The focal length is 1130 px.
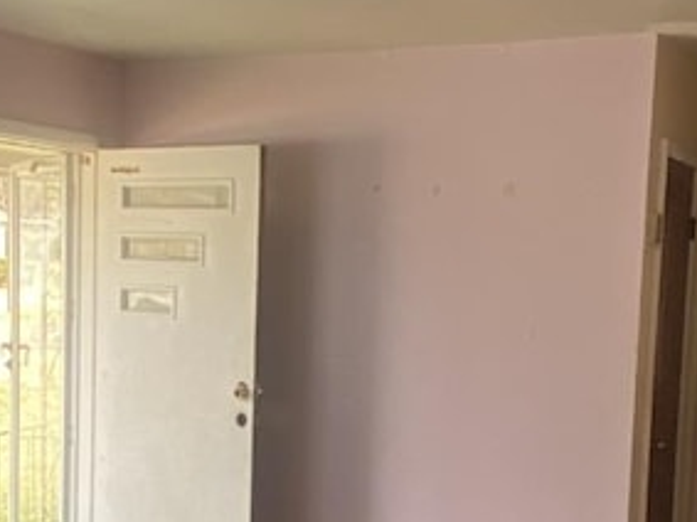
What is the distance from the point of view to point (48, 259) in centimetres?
509

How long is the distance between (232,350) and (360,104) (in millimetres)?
1083

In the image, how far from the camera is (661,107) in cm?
403

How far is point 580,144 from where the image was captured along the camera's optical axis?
160 inches

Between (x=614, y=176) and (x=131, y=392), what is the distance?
7.04 feet

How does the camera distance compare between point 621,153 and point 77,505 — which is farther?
point 77,505

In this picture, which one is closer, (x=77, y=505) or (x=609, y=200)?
(x=609, y=200)

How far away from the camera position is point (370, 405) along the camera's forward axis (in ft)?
14.5

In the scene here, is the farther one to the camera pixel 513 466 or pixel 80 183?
pixel 80 183

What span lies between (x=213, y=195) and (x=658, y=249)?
1704 millimetres

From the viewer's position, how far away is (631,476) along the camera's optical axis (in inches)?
155

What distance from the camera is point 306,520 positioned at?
4557 millimetres

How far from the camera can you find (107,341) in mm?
4799

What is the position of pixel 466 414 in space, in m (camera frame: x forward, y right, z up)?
(4.24, 0.44, -0.58)

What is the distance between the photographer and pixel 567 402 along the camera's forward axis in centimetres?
406

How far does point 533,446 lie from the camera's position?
412 cm

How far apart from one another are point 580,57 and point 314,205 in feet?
3.85

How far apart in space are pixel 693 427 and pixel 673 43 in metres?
1.62

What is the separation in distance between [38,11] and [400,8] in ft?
4.04

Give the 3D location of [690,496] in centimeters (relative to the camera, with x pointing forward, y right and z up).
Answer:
(469, 142, -98)

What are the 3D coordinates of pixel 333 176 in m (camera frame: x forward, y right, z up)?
(4.52, -0.06, 0.33)
